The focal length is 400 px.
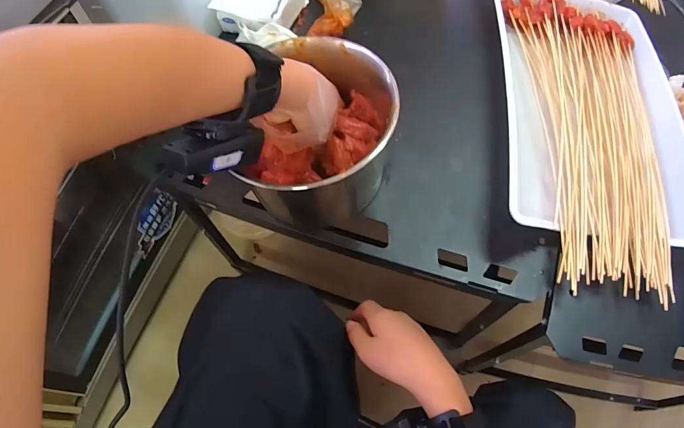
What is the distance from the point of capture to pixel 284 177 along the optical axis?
33.2 centimetres

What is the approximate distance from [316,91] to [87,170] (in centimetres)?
91.5

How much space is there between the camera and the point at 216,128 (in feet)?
0.812

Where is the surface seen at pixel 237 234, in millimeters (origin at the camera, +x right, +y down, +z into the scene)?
(-230, 47, 866)

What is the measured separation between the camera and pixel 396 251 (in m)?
0.370

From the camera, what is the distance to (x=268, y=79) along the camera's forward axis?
23.5cm

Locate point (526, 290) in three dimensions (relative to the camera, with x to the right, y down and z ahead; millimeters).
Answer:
(173, 73, 343)

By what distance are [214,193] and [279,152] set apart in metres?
0.111

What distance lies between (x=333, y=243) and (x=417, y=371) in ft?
0.470

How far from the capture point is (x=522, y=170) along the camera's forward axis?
0.392 metres

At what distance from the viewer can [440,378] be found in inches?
12.09

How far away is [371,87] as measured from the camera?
356mm

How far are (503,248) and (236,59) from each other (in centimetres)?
28.9

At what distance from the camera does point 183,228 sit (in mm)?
792

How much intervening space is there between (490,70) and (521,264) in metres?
0.269

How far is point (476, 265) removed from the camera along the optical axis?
1.169ft

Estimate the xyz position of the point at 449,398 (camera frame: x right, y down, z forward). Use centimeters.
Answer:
(9.0, 15.1, 29.6)
